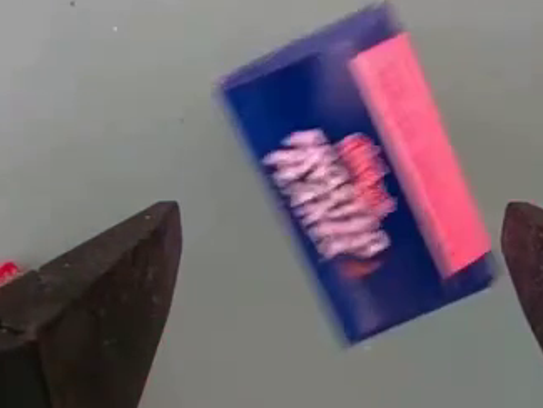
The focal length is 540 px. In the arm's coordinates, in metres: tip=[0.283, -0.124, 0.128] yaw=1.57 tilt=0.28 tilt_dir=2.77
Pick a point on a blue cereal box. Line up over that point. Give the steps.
Blue cereal box: at (329, 99)
Where the gripper would land: (335, 211)
Gap right in the picture ≈ -0.001 m
Gap up in the picture ≈ 0.025 m
Picture right, in the arm's axes = (cos(yaw), sin(yaw)) = (cos(1.57), sin(1.57)) = (0.001, 1.000)
Picture up, in the arm's axes = (-sin(yaw), cos(yaw)) = (-1.000, 0.001)
Move = gap right * picture right + gap up * picture up = -0.001 * (0.001, 1.000) + 0.025 * (-1.000, 0.001) = (-0.025, -0.001) m
New position = tip + move = (0.283, -0.124) + (-0.025, -0.001) = (0.258, -0.125) m
Distance to move = sqrt((-0.025)^2 + (-0.001)^2) = 0.025 m
Already lined up (within 0.02 m)? 0.025 >= 0.02, so no
